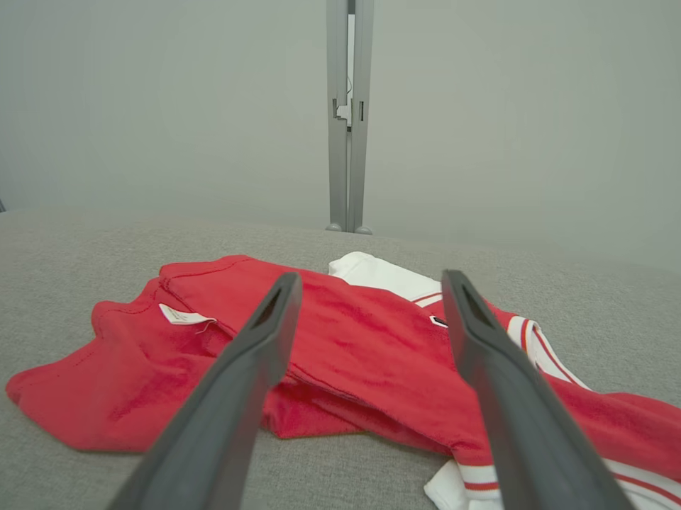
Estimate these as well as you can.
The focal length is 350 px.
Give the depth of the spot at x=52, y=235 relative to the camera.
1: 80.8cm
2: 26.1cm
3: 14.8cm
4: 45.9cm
4
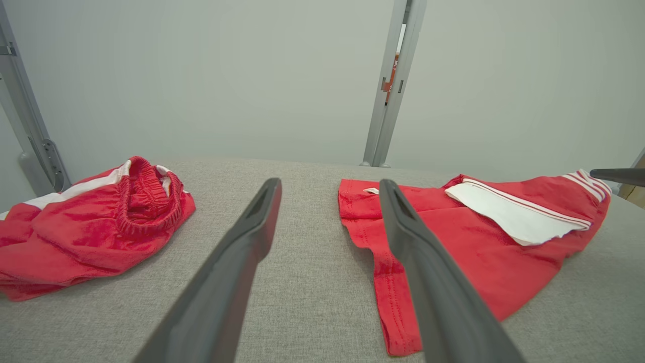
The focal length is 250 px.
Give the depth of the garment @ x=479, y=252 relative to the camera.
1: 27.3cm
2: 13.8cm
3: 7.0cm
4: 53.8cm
1
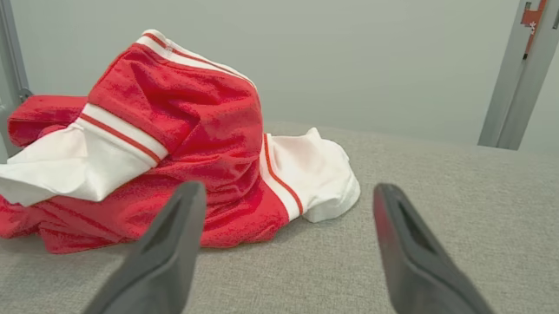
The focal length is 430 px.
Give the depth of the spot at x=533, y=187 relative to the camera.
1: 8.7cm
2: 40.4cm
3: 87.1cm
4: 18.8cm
2
